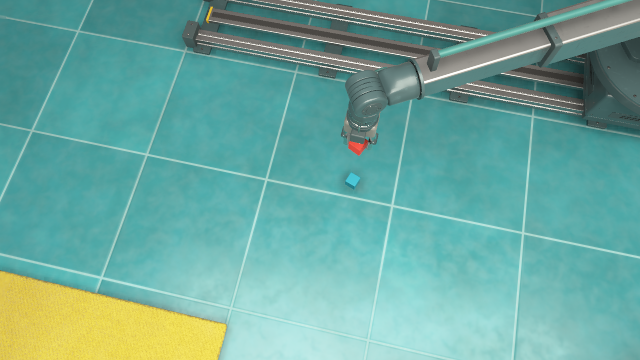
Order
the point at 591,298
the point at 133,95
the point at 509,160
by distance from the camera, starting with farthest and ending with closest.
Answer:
the point at 133,95 > the point at 509,160 > the point at 591,298

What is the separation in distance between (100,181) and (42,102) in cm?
37.1

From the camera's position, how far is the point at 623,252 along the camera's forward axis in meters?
1.372

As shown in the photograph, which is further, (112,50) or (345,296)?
(112,50)

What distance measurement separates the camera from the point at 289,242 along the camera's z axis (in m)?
1.395

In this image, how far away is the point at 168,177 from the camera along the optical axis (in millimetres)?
1468

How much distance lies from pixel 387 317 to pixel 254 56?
3.166 ft

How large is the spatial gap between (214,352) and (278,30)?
1.061 metres

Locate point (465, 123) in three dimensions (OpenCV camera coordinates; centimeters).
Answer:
(47.6, -18.5, 151.6)

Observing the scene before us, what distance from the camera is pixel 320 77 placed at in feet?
5.180

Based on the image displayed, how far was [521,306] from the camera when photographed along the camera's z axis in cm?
132.6

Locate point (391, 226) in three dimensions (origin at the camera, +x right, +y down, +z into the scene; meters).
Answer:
(0.217, 0.141, 1.407)

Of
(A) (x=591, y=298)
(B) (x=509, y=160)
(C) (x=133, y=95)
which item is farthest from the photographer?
(C) (x=133, y=95)

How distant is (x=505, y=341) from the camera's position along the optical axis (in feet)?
4.253

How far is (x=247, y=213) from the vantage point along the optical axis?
1427mm

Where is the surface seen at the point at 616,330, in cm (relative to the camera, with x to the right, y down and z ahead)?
(83.3, 42.3, 130.2)

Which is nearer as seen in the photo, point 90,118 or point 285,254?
point 285,254

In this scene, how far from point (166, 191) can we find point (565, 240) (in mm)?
1227

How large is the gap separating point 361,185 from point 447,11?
2.402 feet

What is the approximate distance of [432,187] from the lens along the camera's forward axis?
144.6 cm

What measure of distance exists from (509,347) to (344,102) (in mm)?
889

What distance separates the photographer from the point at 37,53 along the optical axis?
5.333ft

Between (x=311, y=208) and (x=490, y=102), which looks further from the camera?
(x=490, y=102)
